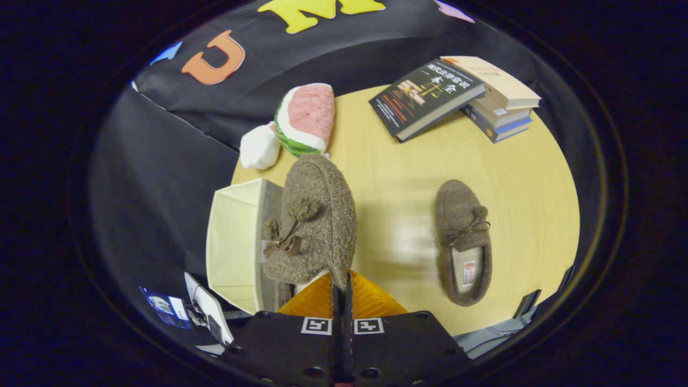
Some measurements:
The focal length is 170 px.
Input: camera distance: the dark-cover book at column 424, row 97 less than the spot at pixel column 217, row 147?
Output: yes
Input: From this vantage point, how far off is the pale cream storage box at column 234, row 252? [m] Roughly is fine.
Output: 0.33
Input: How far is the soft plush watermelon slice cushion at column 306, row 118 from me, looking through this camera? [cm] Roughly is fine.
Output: 37
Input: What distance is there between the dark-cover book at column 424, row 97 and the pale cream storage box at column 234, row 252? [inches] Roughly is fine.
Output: 24
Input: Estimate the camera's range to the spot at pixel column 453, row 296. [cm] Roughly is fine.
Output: 20
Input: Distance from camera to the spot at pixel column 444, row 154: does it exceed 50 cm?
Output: no
